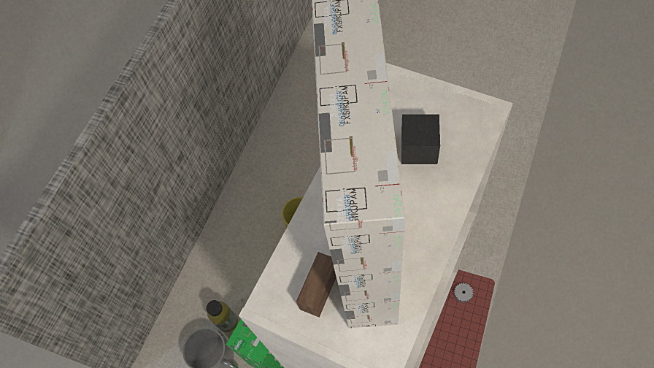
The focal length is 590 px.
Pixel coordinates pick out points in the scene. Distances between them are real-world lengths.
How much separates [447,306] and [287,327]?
2.309 ft

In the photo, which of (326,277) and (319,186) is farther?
(319,186)

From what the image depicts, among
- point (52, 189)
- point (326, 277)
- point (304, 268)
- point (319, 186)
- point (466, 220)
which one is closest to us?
point (326, 277)

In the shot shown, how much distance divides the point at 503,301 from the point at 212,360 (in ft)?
3.32

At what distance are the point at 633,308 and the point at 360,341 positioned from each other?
1.53 meters

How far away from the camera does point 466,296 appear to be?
4.072 feet

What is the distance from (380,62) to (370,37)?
0.02 metres

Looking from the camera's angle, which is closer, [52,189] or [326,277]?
[326,277]

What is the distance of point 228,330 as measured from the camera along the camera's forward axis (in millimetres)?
1259

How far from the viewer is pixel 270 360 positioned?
1085 millimetres

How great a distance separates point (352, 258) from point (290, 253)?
0.24m

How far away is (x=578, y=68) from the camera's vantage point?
7.334 ft

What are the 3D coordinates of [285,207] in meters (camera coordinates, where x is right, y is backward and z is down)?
(-0.093, -1.297, 0.051)

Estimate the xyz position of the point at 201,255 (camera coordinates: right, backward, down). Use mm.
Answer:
(-290, -1355, 166)

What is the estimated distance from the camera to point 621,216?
1953 mm

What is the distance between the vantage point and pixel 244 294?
4.278ft

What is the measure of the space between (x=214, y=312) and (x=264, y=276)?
1.856ft

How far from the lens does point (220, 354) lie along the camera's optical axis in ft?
4.08

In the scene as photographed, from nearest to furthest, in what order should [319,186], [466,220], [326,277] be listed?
[326,277] → [319,186] → [466,220]

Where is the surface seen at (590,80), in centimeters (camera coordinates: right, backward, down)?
(98.9, -220.5, -38.7)

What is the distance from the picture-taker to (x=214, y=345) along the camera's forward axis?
49.40 inches

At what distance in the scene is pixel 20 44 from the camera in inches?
100.54
